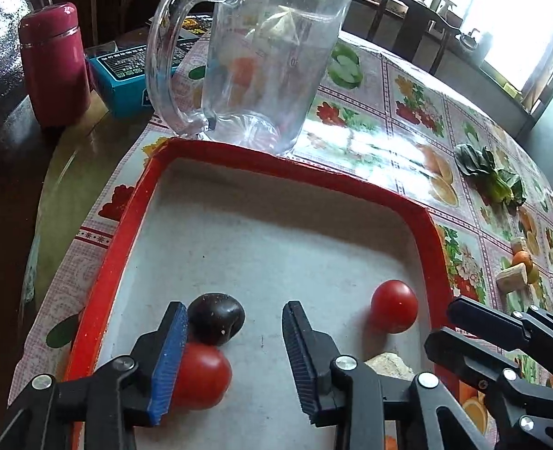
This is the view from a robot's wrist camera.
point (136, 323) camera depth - 5.0 inches
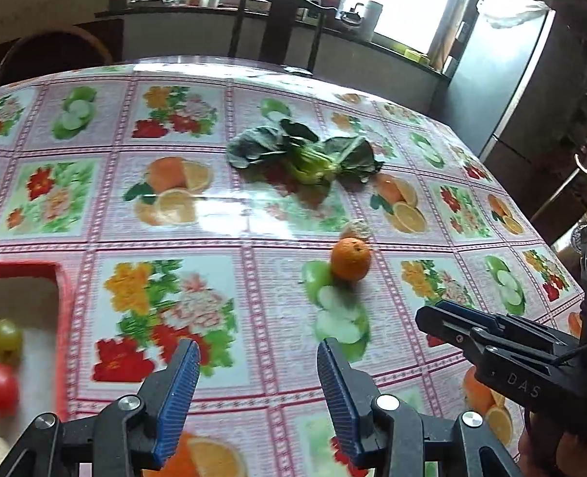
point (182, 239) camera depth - 8.7 inches
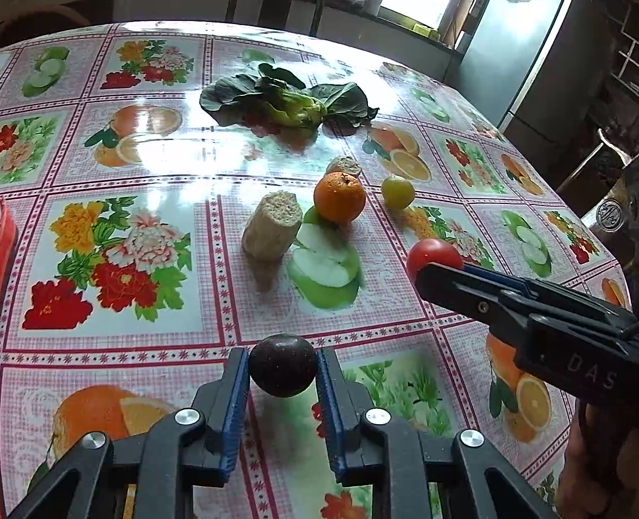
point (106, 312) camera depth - 4.9 inches
